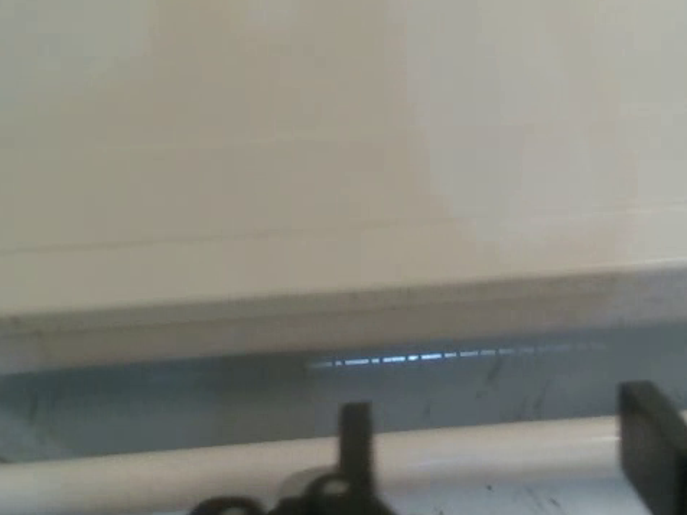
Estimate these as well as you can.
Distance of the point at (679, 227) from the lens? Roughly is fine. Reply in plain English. 248 millimeters.
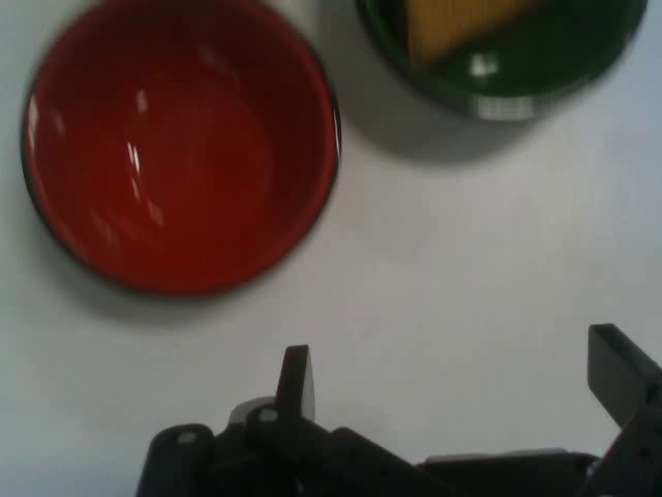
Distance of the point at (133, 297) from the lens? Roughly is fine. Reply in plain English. 369 millimeters.
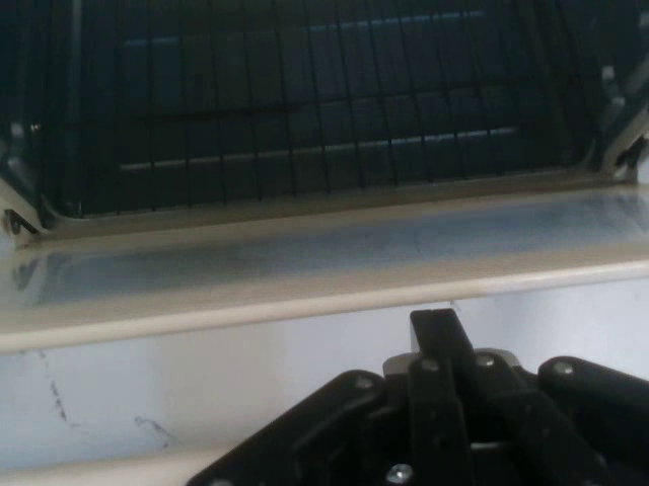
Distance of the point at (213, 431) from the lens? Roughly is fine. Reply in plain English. 398 millimeters.
